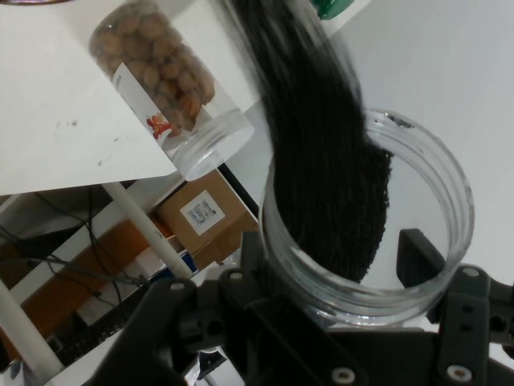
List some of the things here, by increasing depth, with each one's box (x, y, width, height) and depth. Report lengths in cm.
plastic jar of nuts: [89, 0, 165, 181]; 33.7 cm
brown cardboard box: [157, 170, 100, 99]; 137.3 cm

